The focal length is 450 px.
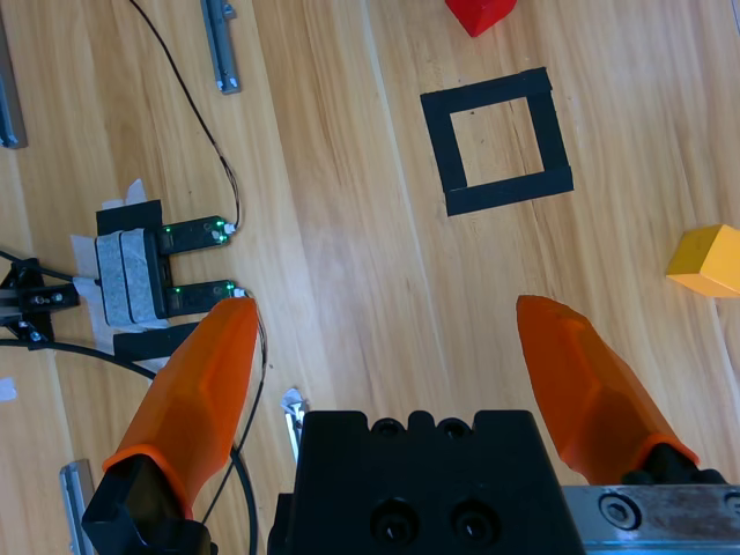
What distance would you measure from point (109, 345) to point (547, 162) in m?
0.387

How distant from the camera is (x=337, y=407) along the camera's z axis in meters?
0.364

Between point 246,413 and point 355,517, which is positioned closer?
point 355,517

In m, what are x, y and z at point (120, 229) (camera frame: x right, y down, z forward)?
(-0.207, -0.048, 0.374)

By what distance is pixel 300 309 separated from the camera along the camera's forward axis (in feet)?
1.204

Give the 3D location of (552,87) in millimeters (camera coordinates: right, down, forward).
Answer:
(146, -160, 361)

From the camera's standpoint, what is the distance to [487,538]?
2.55 inches

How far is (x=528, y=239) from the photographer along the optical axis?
36.0 centimetres

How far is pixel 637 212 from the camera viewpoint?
0.356m

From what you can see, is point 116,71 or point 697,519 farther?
point 116,71

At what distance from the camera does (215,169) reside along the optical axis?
372 mm

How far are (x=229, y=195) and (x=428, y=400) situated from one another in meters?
0.231

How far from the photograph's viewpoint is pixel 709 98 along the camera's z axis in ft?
1.164

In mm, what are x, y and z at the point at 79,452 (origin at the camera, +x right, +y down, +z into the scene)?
(-242, 138, 373)

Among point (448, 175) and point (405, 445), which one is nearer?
point (405, 445)

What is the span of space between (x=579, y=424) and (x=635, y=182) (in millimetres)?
319

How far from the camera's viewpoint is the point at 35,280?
373mm

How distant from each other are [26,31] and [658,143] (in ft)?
1.744

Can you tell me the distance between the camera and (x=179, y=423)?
93 mm

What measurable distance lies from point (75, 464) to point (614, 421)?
0.415 metres

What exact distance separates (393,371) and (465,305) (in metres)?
0.078
